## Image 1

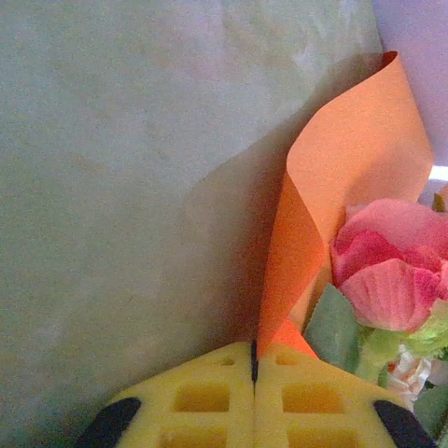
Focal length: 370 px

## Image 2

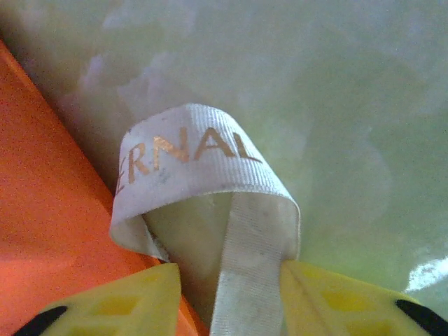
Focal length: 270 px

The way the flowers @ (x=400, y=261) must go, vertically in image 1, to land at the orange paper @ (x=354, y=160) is up.
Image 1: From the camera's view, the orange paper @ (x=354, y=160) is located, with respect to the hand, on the right.
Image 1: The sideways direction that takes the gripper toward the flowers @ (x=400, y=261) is right.
